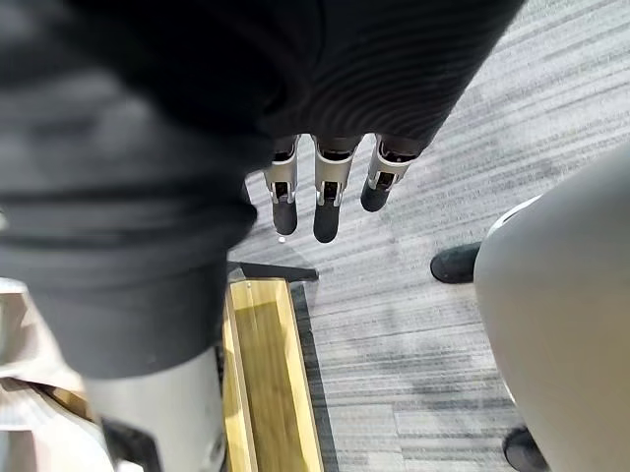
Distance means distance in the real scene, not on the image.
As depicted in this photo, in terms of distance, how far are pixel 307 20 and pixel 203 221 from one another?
1.39 inches

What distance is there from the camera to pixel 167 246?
0.153 ft

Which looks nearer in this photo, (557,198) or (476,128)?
(557,198)

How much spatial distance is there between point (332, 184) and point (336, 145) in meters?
0.04

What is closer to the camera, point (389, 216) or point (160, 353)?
point (160, 353)

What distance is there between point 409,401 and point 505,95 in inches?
22.49

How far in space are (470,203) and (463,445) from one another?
0.42 meters

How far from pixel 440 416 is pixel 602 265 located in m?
0.55

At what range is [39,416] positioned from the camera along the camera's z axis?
0.26m

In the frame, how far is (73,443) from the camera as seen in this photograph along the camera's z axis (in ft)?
0.78

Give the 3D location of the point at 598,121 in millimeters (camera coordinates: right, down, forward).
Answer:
(449, -195, 450)

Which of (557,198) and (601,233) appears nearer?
(601,233)

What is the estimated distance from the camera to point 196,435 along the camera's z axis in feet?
0.20

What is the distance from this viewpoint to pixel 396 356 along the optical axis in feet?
1.88

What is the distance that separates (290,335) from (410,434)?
0.930ft

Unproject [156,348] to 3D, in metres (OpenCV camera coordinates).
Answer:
(-0.026, 0.017, 0.051)

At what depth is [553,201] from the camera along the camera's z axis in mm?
113

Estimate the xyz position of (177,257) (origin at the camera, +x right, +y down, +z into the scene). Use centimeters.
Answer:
(-2.1, 0.1, 4.8)

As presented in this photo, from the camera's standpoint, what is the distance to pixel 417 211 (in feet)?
1.87

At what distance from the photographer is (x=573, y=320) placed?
0.307ft

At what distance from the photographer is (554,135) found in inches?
18.74

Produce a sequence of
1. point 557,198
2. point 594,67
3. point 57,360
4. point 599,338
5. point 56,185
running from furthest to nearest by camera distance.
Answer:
1. point 594,67
2. point 57,360
3. point 557,198
4. point 599,338
5. point 56,185

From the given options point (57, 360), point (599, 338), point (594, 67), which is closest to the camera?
point (599, 338)
